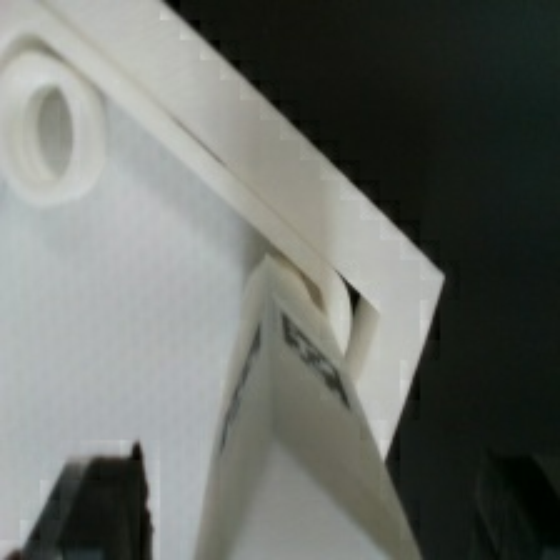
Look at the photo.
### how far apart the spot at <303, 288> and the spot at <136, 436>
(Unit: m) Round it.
0.09 m

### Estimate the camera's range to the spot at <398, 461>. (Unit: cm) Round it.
20 cm

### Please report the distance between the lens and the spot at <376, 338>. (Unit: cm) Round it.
17 cm

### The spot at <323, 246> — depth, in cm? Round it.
16 cm

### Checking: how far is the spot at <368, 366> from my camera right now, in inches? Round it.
7 in

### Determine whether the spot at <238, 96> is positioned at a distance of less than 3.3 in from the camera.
no

